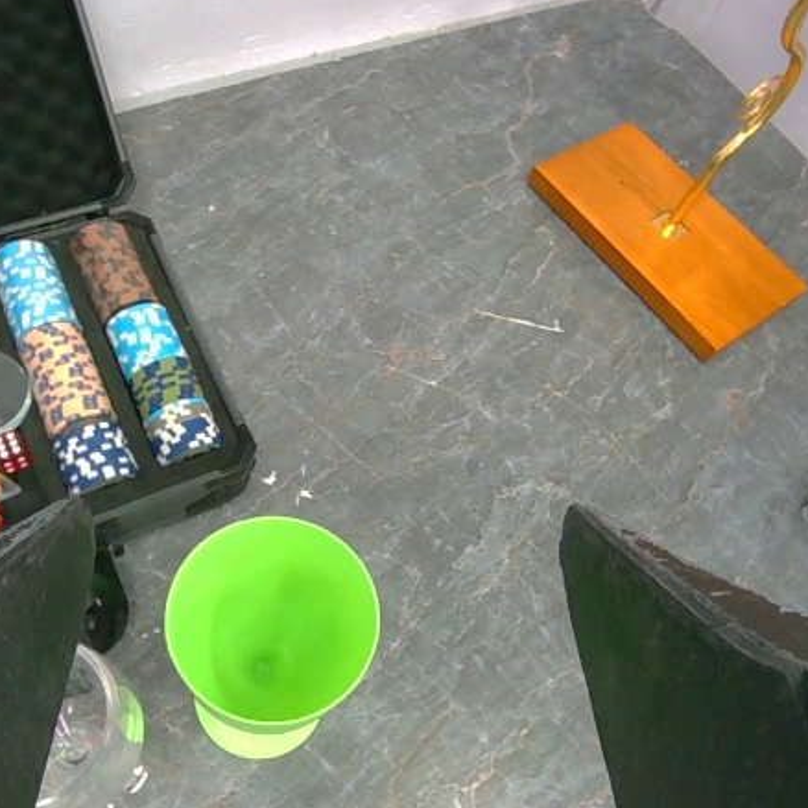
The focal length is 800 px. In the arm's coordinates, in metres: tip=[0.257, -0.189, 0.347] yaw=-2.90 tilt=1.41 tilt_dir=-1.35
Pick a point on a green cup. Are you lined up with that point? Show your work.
Green cup: at (272, 606)
Going straight down, the gripper lands at: (264, 768)
Error right in the picture ≈ -0.003 m
Error up in the picture ≈ 0.060 m
Picture right, in the arm's axes = (cos(yaw), sin(yaw)) = (cos(-2.90), sin(-2.90)) = (-0.971, -0.239)
Picture up, in the arm's axes = (-sin(yaw), cos(yaw)) = (0.239, -0.971)
Move = error right · picture right + error up · picture up = -0.003 · (-0.971, -0.239) + 0.060 · (0.239, -0.971) = (0.017, -0.058) m
Target = tip + move = (0.257, -0.189) + (0.017, -0.058) = (0.274, -0.247) m
Distance to move = √(0.017² + (-0.058)²) = 0.060 m
Lined up (within 0.02 m)? 0.060 ≥ 0.02, so no
